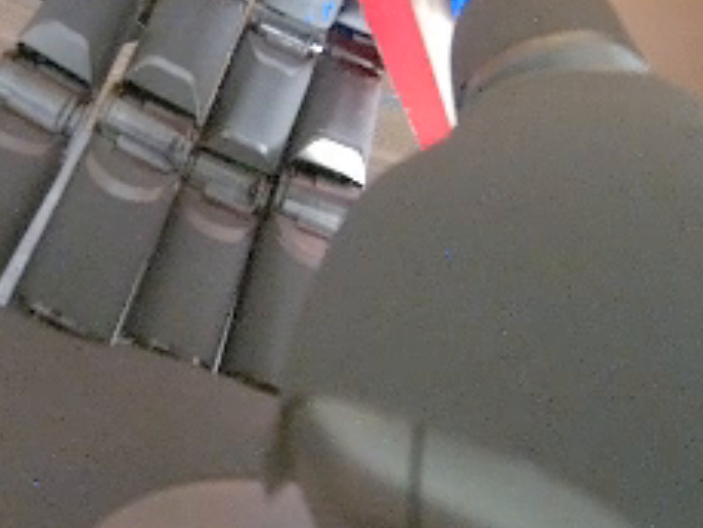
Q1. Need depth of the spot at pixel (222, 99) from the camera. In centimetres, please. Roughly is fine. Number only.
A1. 11

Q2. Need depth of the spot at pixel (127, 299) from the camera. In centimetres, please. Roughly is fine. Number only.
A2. 10

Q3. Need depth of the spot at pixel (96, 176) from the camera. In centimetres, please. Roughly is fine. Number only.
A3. 10

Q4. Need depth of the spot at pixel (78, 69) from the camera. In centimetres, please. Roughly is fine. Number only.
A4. 10

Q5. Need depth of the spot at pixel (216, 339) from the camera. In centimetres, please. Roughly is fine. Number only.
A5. 11

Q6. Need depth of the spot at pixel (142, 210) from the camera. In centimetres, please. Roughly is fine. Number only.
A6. 10

